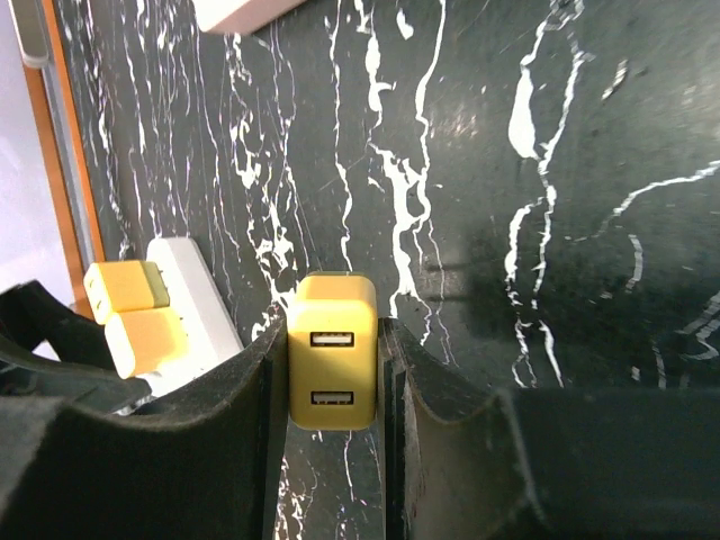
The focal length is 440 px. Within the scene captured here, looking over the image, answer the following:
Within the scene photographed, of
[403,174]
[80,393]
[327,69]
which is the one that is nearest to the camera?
[403,174]

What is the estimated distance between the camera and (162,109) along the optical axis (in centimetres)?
35.5

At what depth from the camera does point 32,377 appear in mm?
288

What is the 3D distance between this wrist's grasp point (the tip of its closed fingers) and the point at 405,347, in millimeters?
43

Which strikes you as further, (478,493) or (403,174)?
(403,174)

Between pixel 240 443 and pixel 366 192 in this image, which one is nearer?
pixel 240 443

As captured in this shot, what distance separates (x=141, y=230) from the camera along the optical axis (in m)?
0.453

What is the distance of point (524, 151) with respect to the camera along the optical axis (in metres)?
0.145

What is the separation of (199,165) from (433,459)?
1.024 ft

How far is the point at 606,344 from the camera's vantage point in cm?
13.7

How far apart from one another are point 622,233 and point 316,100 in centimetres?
15.0

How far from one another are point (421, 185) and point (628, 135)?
0.076 m

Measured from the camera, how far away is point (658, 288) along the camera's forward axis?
0.124m

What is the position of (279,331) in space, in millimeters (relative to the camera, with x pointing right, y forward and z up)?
(-23, 128, -16)

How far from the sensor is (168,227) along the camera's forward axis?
396 mm

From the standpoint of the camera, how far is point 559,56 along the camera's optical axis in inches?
5.17

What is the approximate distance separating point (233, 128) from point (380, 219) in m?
0.138

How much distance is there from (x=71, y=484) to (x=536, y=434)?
40mm

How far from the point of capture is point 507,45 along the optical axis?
142mm

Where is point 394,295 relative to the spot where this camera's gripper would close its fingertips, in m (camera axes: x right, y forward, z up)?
(0.023, 0.053, 0.007)

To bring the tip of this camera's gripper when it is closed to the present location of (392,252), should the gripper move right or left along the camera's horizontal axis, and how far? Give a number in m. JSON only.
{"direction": "right", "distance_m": 0.022}

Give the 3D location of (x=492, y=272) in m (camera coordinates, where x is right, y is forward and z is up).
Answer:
(0.048, 0.163, 0.001)

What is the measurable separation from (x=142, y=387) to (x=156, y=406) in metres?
0.283

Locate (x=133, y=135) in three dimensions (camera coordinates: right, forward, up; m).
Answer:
(-0.217, 0.418, 0.132)

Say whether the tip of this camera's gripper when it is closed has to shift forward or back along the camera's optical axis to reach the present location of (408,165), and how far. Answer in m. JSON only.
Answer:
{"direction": "forward", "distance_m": 0.032}

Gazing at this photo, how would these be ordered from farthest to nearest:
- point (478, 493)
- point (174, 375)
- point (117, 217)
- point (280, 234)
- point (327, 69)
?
point (117, 217) → point (174, 375) → point (280, 234) → point (327, 69) → point (478, 493)
